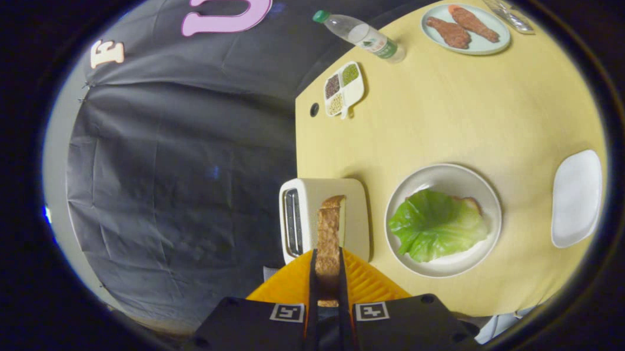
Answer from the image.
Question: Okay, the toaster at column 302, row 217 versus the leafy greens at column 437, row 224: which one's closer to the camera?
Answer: The leafy greens

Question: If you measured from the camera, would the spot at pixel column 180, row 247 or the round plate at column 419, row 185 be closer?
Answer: The round plate at column 419, row 185

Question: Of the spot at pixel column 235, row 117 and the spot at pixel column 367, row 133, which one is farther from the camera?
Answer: The spot at pixel column 235, row 117

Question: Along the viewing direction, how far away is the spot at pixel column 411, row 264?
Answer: 10.9 inches

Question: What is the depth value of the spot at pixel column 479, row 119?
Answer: 8.2 inches

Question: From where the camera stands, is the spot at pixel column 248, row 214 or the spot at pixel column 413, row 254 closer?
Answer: The spot at pixel column 413, row 254

